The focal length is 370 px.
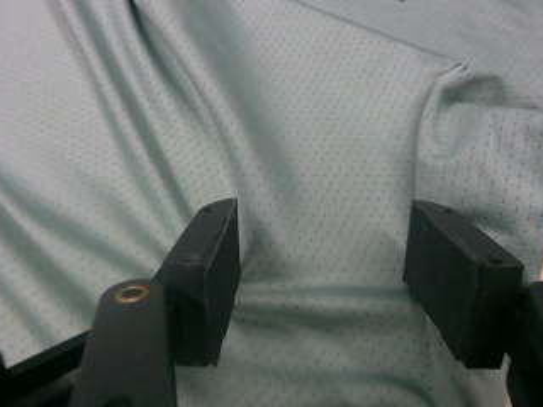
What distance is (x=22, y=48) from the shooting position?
0.175m

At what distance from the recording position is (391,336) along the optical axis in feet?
0.311

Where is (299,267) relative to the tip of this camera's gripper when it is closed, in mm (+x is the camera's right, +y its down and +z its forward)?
(-6, 13, -2)

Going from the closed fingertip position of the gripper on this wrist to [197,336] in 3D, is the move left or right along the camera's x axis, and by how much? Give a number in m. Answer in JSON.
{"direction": "left", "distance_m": 0.029}

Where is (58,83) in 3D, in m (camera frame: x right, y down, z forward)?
(-0.095, -0.054, 0.169)

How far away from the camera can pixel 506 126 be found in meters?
0.111

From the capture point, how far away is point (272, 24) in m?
0.160

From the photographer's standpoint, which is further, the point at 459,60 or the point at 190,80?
the point at 190,80

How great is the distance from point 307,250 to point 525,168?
67 millimetres

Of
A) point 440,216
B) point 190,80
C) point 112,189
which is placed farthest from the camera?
point 190,80

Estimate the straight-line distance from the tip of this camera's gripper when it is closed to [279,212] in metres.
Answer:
0.015

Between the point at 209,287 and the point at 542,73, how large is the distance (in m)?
0.149

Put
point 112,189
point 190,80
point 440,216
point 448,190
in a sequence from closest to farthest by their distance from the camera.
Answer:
point 440,216, point 448,190, point 112,189, point 190,80

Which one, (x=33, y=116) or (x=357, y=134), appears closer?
(x=357, y=134)

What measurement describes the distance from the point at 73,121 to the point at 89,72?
1.03 inches

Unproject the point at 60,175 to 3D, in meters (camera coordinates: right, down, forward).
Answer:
(-0.079, -0.011, 0.143)

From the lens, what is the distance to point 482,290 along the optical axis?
67mm

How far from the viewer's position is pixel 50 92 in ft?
0.552

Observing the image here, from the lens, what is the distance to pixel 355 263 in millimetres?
108

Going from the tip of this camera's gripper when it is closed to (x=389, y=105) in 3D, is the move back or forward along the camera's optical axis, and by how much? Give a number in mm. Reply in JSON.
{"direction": "forward", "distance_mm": 30}

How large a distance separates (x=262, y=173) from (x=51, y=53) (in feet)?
0.399

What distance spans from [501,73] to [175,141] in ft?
0.423

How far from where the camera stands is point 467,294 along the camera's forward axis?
69 mm

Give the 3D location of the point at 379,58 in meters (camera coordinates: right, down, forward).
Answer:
(0.046, -0.062, 0.155)

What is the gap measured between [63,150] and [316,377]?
0.128 meters

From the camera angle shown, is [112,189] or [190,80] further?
[190,80]

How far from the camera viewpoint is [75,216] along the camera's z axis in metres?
0.130
